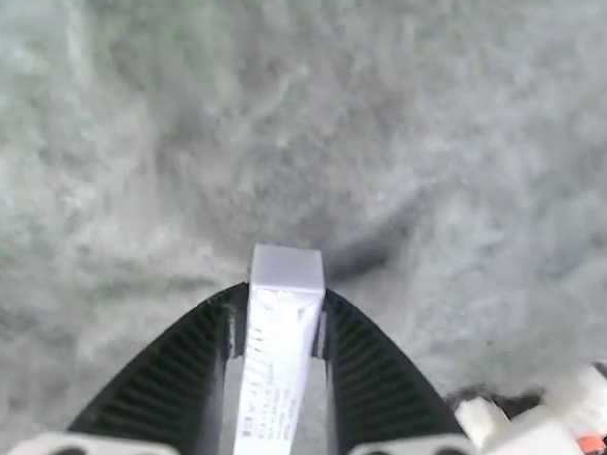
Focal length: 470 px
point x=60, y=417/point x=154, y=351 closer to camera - Point x=154, y=351
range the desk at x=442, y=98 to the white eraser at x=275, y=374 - 8 centimetres
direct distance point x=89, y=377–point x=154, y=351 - 7 centimetres
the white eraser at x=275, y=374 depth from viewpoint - 13 centimetres
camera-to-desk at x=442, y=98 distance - 12 centimetres
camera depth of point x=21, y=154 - 10 centimetres
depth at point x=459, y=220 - 15 centimetres
